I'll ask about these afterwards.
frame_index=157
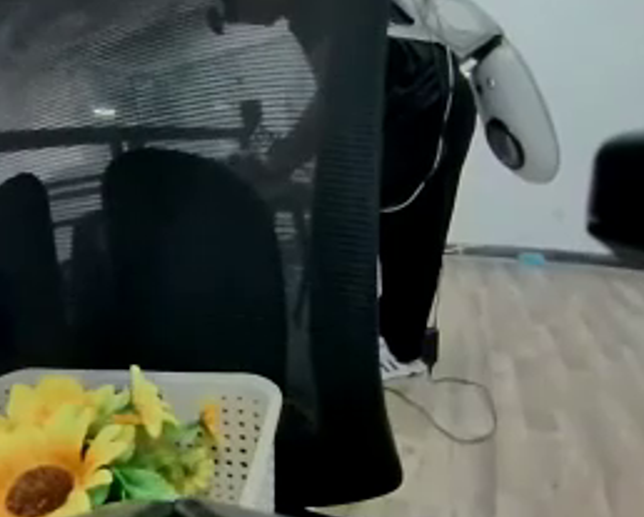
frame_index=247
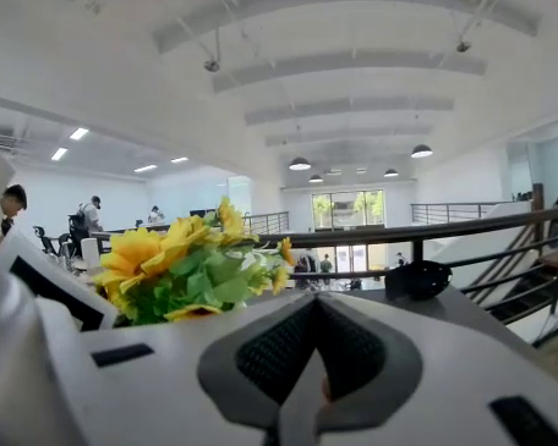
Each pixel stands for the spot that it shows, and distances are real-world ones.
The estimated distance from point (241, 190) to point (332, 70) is 3944 mm.
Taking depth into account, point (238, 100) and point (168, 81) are 1467 mm apart.
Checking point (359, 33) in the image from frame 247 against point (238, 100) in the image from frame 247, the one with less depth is point (359, 33) in the image from frame 247.
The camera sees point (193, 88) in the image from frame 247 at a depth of 2704 mm.
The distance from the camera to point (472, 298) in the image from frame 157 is 2047 mm.
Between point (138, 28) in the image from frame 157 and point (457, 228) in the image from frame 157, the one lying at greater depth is point (457, 228) in the image from frame 157.
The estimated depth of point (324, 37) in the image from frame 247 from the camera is 1840 mm.
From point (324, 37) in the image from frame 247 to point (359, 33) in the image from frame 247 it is 515 mm.
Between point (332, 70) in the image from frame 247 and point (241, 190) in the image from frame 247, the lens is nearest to point (332, 70) in the image from frame 247.
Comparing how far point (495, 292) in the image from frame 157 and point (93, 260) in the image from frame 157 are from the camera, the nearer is point (93, 260) in the image from frame 157.
